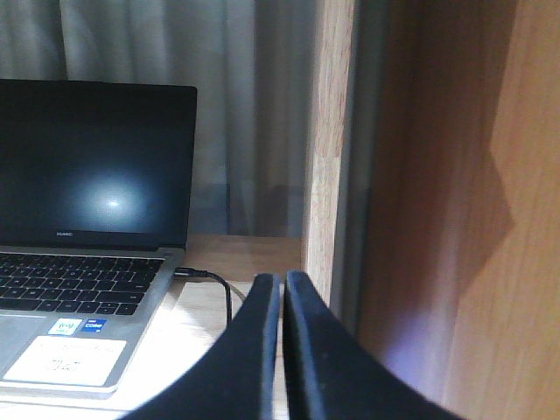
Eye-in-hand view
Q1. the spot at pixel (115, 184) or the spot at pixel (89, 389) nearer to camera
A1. the spot at pixel (89, 389)

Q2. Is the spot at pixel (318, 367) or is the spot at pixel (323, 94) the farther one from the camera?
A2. the spot at pixel (323, 94)

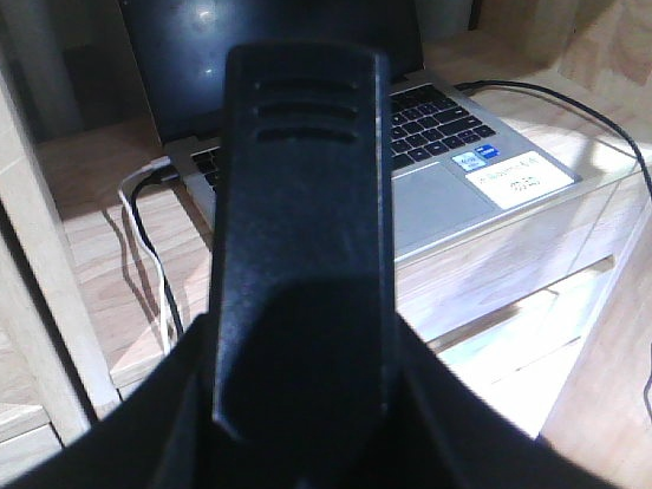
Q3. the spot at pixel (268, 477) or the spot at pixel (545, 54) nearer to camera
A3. the spot at pixel (268, 477)

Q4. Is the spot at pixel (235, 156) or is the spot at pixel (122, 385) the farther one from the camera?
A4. the spot at pixel (122, 385)

